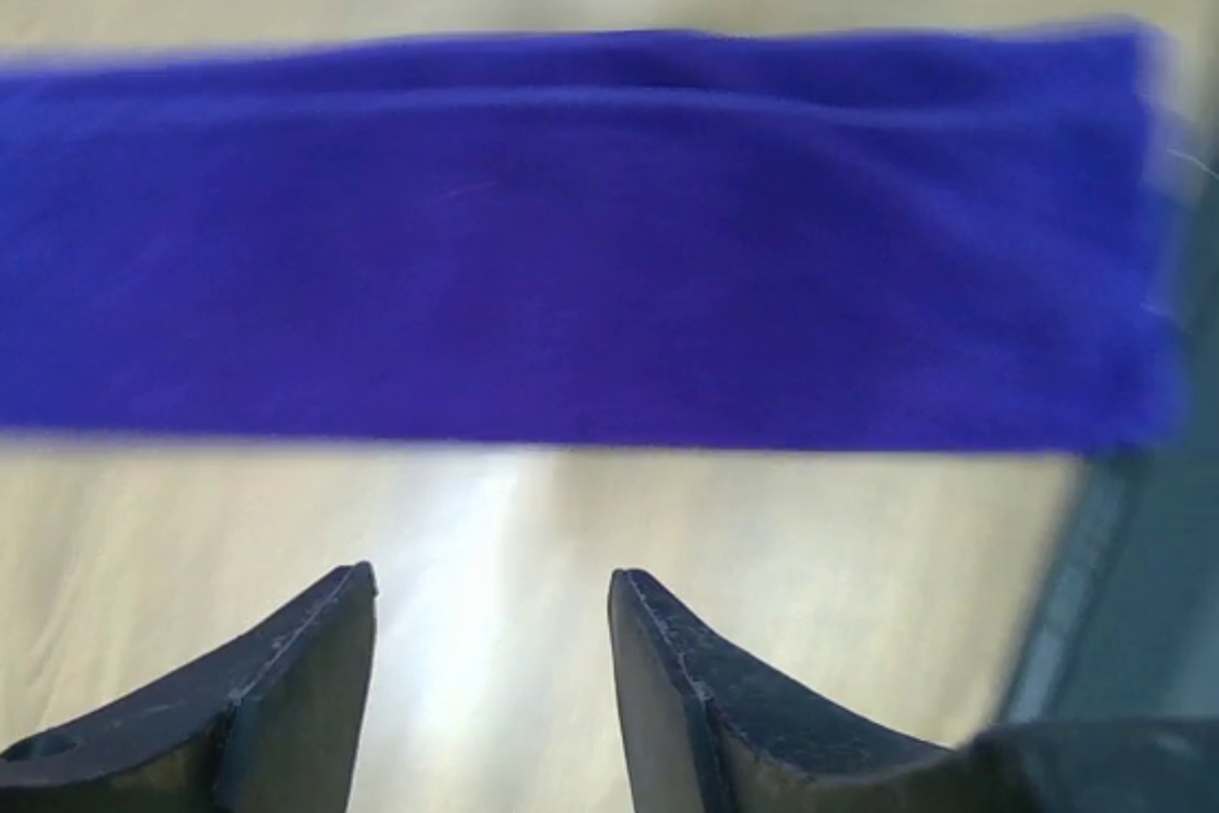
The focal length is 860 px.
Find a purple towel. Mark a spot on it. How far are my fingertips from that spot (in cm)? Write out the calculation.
Where the fingertips would meet: at (489, 583), depth ≈ 14.9 cm
Purple towel: at (628, 237), depth ≈ 33.0 cm
Forward = object depth - fingertip depth = 33.0 - 14.9 = 18.1 cm
Right of the fingertips ≈ 4.6 cm
Down from the fingertips ≈ -11.3 cm
Distance = √(forward² + right² + down²) = √(18.1² + 4.6² + (-11.3)²) = 21.8 cm
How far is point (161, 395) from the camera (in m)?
0.356
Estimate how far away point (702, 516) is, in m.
0.342
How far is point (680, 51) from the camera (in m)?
0.323
